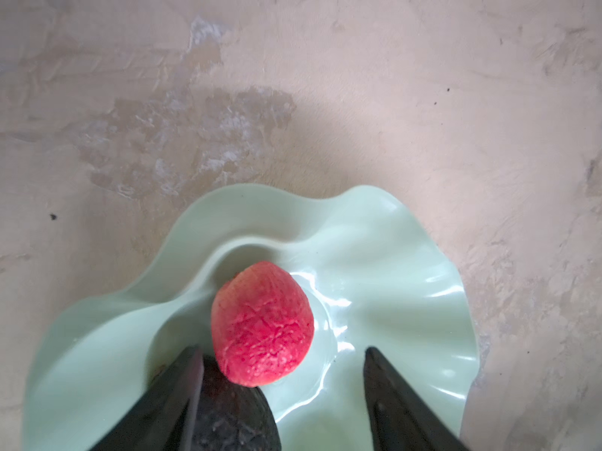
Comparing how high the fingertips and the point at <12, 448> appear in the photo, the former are higher.
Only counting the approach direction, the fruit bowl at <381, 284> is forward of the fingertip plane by 0.06 metres.
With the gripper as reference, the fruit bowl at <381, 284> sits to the right.
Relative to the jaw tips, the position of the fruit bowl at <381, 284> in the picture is higher.
